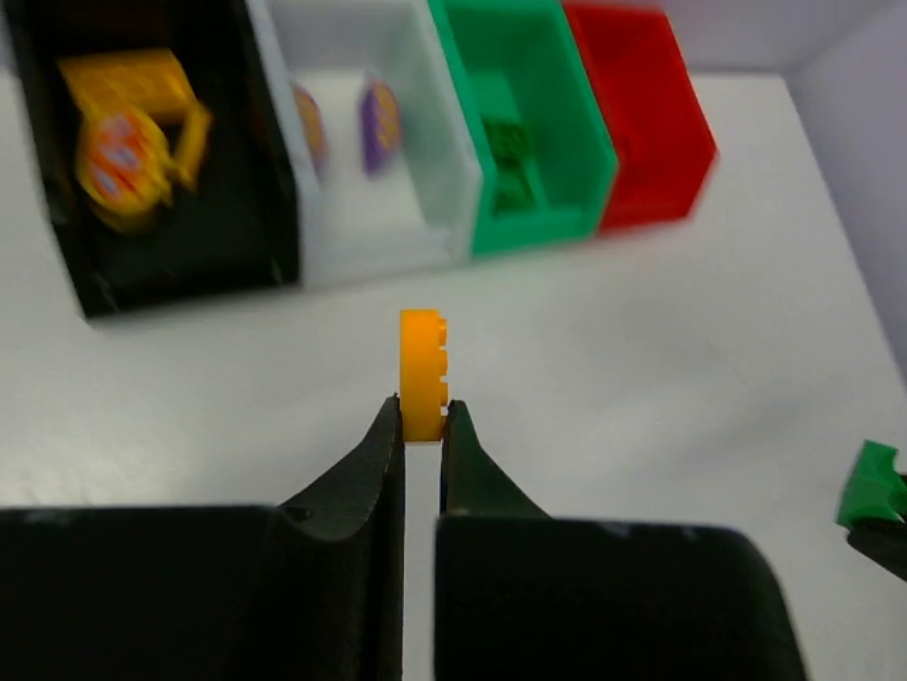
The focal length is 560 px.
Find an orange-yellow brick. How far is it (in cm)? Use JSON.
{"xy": [424, 371], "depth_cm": 13.2}
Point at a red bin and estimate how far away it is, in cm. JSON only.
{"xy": [654, 144], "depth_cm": 51.6}
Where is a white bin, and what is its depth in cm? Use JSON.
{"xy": [383, 248], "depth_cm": 36.4}
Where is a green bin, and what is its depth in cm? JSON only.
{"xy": [532, 227], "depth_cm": 41.8}
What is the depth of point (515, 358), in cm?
43.4
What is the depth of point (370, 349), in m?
0.39
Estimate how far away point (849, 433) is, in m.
0.58
